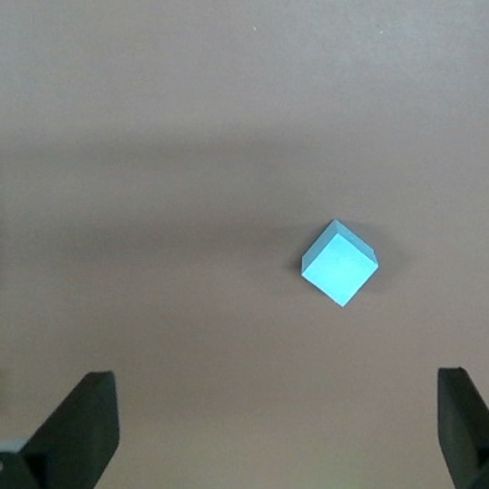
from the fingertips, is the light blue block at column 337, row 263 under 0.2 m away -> No.
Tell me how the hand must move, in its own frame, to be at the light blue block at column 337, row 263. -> Right by 0.038 m, then down by 0.079 m, then forward by 0.407 m.
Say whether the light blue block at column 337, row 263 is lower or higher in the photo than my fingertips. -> Higher.
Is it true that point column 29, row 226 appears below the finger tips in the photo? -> No.
